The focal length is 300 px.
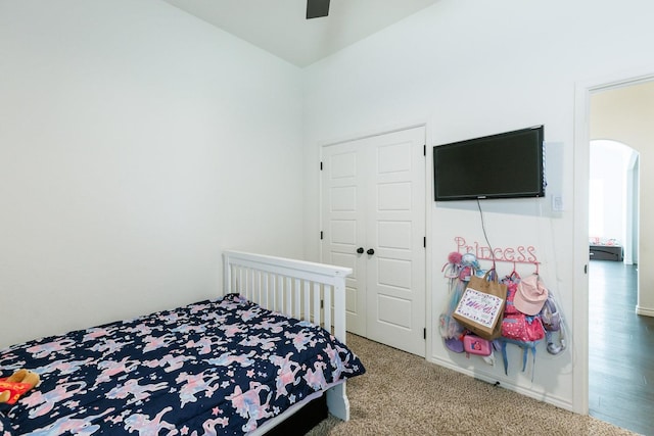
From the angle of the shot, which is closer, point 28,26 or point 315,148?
point 28,26

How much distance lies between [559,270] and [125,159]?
9.87ft

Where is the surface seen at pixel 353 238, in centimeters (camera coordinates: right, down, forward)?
(26, 21, 303)

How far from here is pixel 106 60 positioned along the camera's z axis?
204 cm

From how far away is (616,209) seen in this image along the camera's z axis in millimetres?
7562

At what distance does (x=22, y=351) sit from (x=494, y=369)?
2876mm

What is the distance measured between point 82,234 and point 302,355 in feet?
5.35

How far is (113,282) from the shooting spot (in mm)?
2062

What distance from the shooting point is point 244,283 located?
8.29 feet

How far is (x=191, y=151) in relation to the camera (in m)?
2.48

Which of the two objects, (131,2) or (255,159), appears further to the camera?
(255,159)

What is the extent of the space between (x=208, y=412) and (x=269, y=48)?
10.0 ft

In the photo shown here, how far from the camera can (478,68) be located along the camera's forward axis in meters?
2.19

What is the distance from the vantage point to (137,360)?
146 centimetres

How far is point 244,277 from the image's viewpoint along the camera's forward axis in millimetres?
2527

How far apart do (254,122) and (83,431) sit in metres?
2.57

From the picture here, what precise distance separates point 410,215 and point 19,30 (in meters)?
2.87

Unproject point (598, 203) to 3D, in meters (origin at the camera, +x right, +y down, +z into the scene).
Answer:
(7.13, -0.38, 7.84)

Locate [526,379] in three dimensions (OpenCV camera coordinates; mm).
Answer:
(1343, 1085, 2004)

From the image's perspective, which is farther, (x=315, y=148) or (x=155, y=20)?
(x=315, y=148)

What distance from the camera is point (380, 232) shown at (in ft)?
9.20

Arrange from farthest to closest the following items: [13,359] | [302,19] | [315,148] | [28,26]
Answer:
[315,148], [302,19], [28,26], [13,359]

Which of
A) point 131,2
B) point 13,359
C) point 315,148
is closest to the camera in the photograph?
point 13,359
